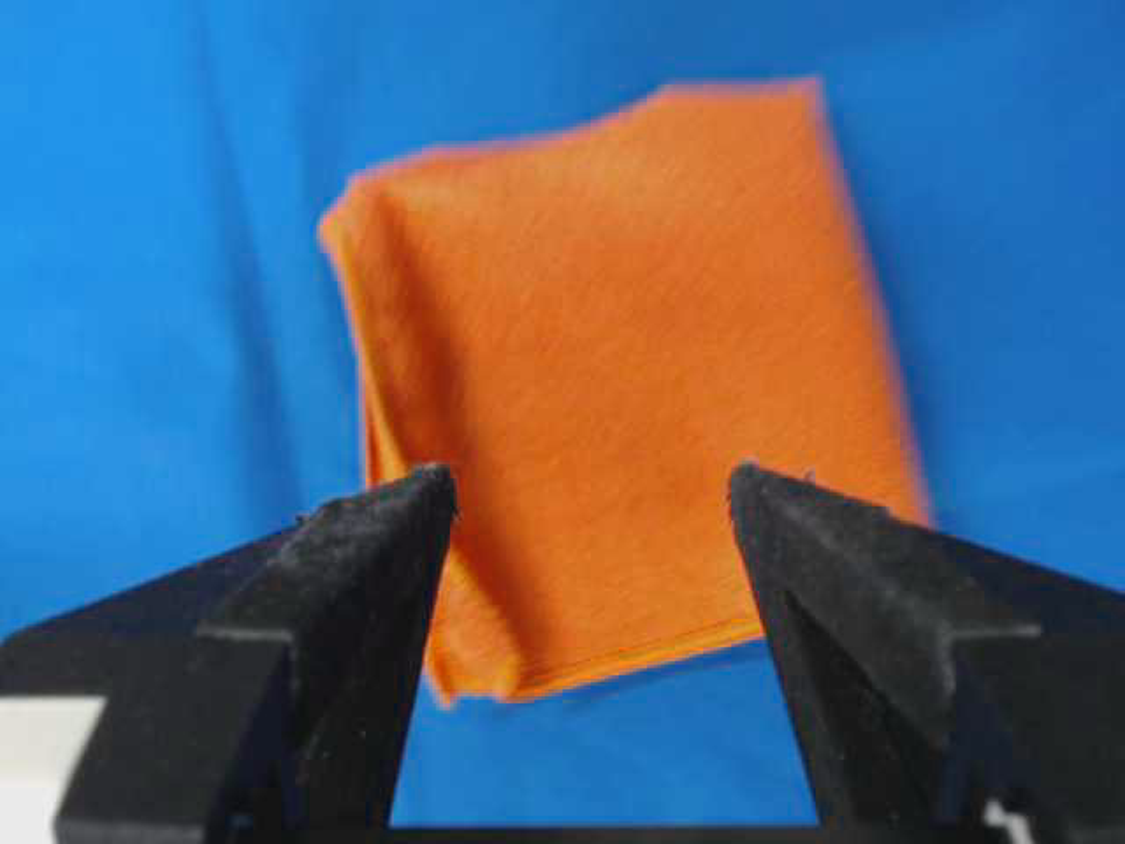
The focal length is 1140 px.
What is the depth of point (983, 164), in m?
0.320
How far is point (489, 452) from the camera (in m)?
0.307
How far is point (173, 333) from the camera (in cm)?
33.2
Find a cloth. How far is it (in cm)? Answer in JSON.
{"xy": [607, 312], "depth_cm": 31.3}
